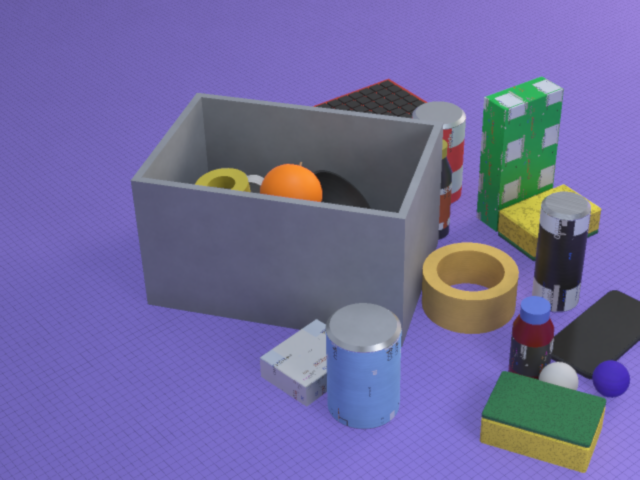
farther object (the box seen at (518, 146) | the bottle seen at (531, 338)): The box.
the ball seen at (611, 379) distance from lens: 1.19 m.
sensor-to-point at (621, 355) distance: 1.26 m.
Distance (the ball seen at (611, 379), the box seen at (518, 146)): 0.33 m.
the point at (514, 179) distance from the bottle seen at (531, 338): 0.29 m.
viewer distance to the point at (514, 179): 1.43 m.
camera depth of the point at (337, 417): 1.19 m.
